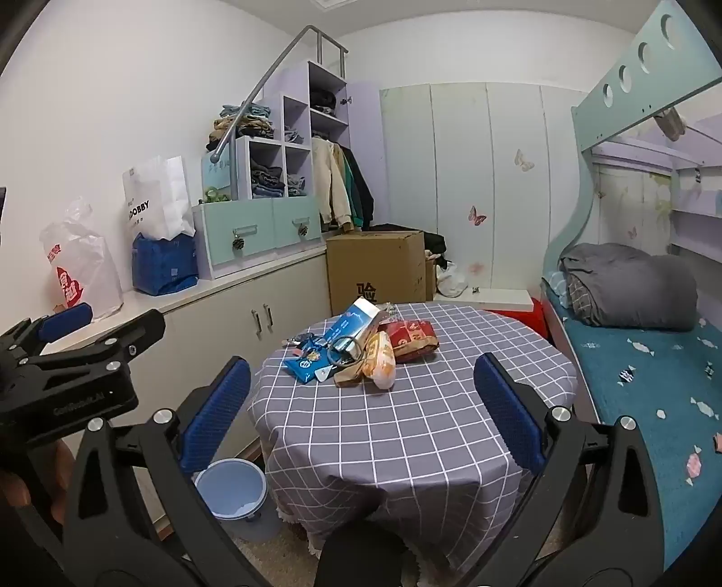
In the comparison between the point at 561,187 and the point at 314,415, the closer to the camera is the point at 314,415.
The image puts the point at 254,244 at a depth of 1.143 meters.
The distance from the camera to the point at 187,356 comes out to 0.753 meters.
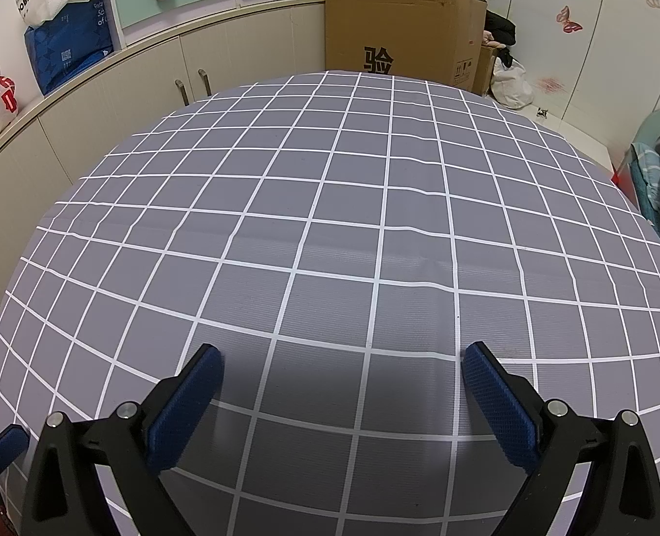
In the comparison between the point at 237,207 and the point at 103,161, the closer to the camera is the point at 237,207.
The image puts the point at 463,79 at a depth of 0.748 meters.
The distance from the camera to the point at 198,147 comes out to 0.213 meters.
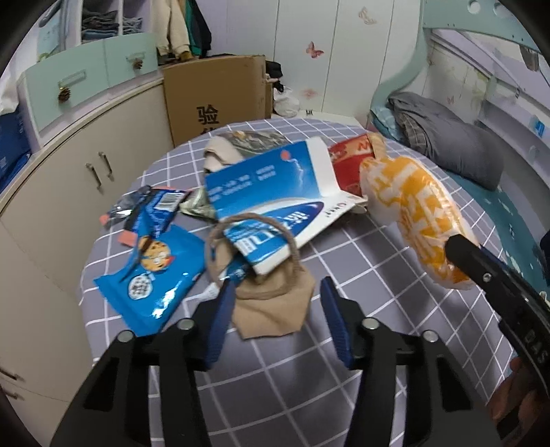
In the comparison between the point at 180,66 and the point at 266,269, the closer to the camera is the point at 266,269.
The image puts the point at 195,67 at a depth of 0.663 meters.
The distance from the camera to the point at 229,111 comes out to 0.838 meters.
